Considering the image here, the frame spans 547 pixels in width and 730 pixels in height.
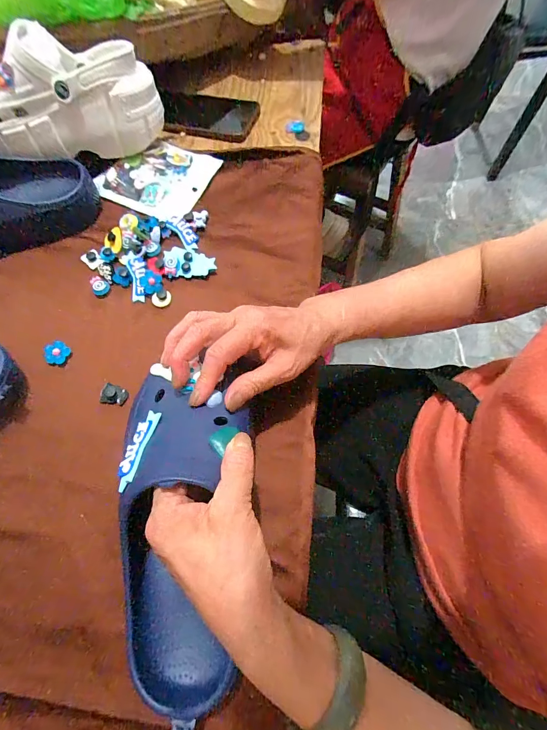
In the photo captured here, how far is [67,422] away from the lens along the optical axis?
12.80 inches

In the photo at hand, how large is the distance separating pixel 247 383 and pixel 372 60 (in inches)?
24.07

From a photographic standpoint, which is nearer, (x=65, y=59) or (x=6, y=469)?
(x=6, y=469)

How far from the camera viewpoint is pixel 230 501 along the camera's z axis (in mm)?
202

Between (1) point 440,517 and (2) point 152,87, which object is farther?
(2) point 152,87

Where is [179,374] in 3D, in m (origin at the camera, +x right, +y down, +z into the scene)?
(-0.073, 0.009, 0.261)

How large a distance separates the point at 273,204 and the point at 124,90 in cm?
20.6

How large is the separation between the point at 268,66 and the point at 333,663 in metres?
0.73

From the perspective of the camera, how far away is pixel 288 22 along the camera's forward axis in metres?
0.61

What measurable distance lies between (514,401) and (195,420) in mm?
226

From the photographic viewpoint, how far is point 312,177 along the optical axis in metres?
0.46

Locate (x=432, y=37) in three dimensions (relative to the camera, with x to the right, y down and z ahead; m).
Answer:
(0.231, -0.479, 0.578)

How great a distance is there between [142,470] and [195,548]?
0.07 metres

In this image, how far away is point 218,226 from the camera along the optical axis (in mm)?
431

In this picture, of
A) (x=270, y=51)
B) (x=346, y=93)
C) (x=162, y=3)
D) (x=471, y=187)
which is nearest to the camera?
(x=162, y=3)

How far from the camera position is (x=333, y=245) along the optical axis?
1059 mm

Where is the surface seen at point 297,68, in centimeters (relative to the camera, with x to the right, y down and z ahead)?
(3.2, -45.5, 58.4)

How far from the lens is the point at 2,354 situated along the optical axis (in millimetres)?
313

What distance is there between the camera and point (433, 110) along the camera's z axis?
0.70 meters

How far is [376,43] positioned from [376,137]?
0.15 metres

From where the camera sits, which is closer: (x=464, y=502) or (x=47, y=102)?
(x=464, y=502)

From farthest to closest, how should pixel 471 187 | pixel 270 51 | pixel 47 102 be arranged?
pixel 471 187 > pixel 270 51 > pixel 47 102

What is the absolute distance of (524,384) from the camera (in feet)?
0.81
